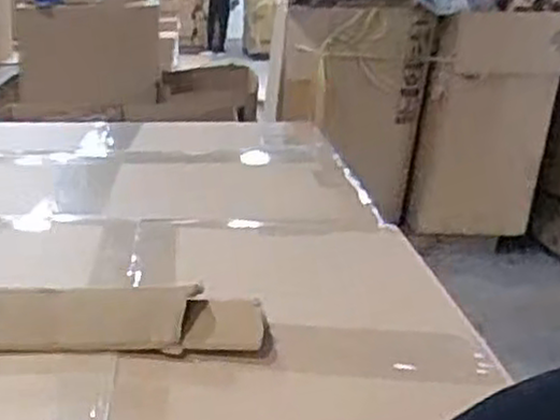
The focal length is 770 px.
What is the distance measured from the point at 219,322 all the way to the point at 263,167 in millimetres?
556

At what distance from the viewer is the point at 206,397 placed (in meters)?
0.501

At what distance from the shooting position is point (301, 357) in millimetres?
571

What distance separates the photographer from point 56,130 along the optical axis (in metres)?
1.292

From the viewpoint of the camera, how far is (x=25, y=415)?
0.452 meters

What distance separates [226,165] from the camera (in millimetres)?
1086

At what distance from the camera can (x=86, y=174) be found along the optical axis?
1.005 metres

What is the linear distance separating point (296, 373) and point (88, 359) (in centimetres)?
14.5

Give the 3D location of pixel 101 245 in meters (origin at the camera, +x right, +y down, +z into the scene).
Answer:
(-0.180, 0.033, 0.766)

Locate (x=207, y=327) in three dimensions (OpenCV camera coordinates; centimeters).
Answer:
(-5.4, 8.5, 56.7)

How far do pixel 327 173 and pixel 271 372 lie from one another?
0.549m

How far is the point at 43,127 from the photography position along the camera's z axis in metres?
1.302

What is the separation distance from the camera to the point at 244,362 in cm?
55.7

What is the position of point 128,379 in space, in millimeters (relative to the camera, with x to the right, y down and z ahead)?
(-101, 112, 503)

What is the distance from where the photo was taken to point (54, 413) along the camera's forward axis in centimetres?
45.3
